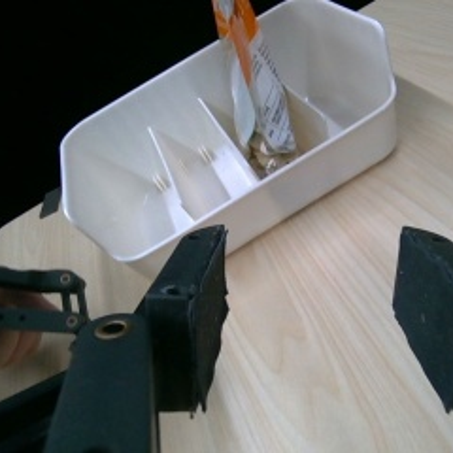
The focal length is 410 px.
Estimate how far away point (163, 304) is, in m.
0.071
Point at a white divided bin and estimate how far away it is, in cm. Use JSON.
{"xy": [325, 133], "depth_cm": 27.8}
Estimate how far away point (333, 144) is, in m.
0.269
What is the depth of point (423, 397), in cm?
19.7
